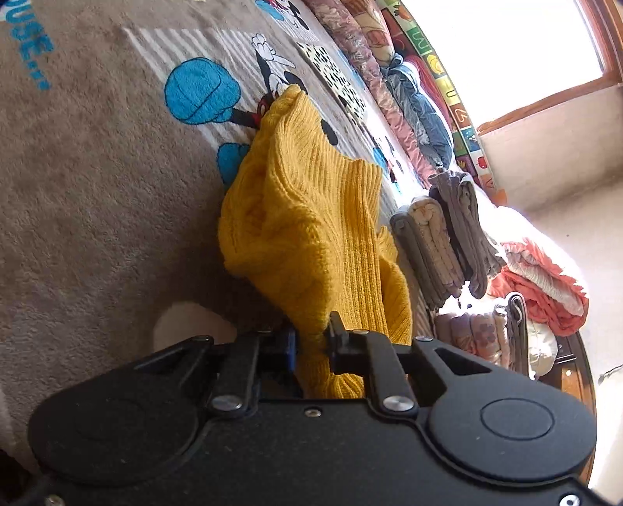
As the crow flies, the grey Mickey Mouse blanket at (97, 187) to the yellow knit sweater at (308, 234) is 127 mm.
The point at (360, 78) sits 1010 mm from the camera.
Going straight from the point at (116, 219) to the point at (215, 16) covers 357 mm.
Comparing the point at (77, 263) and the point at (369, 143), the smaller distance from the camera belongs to the point at (77, 263).
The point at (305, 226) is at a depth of 141 mm.
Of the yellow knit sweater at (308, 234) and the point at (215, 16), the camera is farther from the point at (215, 16).
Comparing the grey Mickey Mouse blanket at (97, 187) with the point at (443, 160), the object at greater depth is the point at (443, 160).
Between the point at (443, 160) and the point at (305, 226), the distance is 1338 mm.
